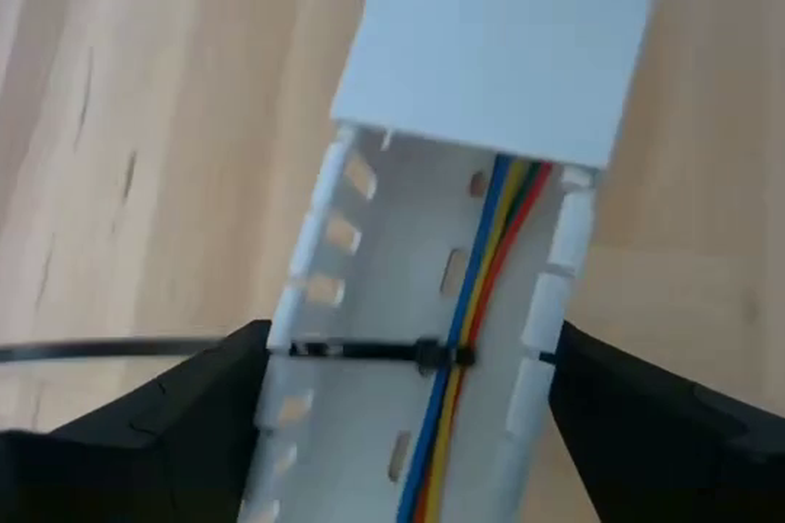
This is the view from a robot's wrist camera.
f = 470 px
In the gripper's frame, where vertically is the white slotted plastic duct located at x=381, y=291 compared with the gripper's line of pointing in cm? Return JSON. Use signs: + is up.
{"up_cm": 1.0}
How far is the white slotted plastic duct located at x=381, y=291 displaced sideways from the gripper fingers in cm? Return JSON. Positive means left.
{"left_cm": 0.7}
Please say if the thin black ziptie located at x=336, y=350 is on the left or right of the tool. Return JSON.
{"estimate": "left"}
